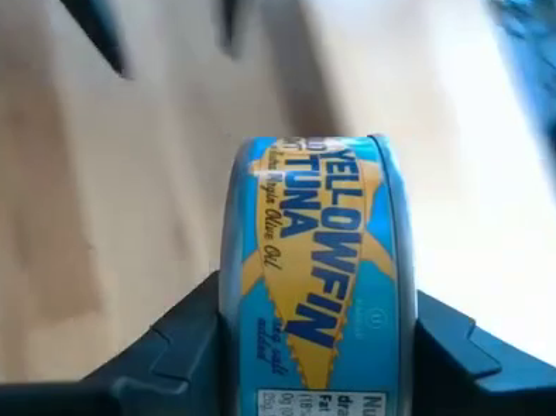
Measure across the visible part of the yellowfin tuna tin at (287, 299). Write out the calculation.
True span ≈ 3.2 cm
Edge pixels: (219, 299), (414, 299)
Span in the image = 414 − 219 = 195 px
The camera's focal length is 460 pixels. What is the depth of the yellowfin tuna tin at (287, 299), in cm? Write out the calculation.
Depth = focal length × true span ÷ span in the image = 460 × 3.2 ÷ 195 = 7.5 cm
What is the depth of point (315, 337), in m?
0.07
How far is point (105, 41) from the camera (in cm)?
17.3
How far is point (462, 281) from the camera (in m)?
0.25
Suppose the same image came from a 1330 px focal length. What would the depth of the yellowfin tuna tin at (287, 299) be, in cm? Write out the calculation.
Depth = focal length × true span ÷ span in the image = 1330 × 3.2 ÷ 195 = 21.8 cm
